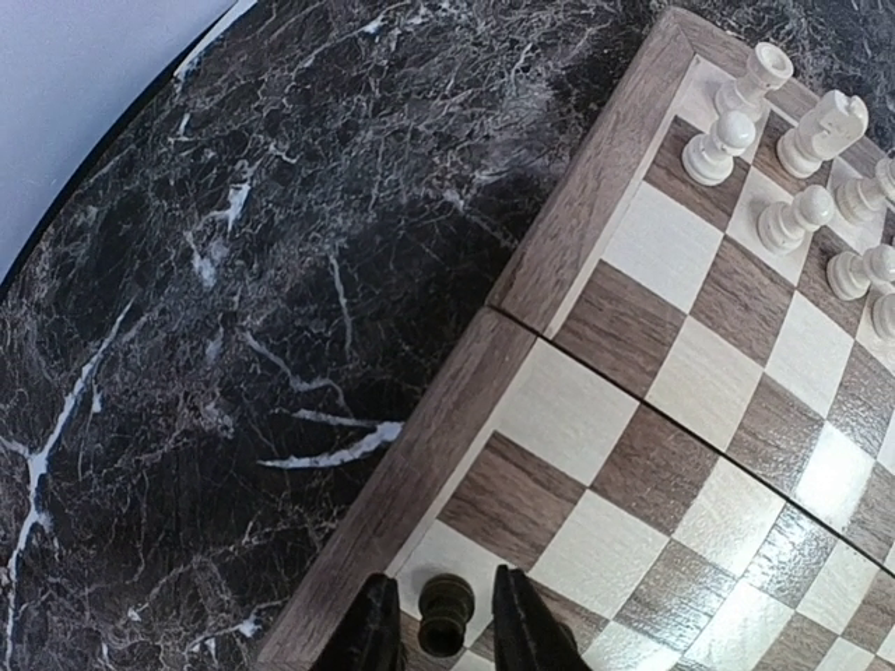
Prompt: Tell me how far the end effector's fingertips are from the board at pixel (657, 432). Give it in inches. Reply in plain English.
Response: I'd put it at 2.8in.

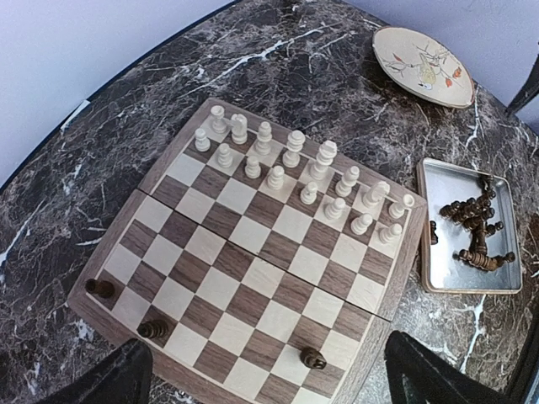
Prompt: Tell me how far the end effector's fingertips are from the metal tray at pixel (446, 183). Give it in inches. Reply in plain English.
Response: I'd put it at 13.7in.

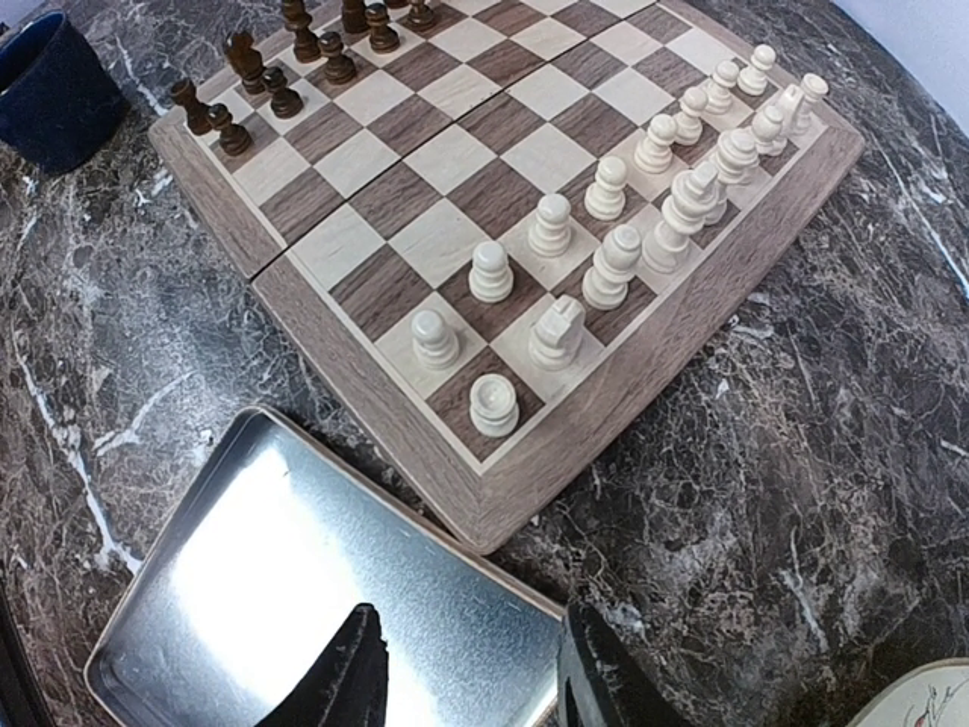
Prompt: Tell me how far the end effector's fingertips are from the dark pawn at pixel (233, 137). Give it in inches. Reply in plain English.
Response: I'd put it at 9.1in.

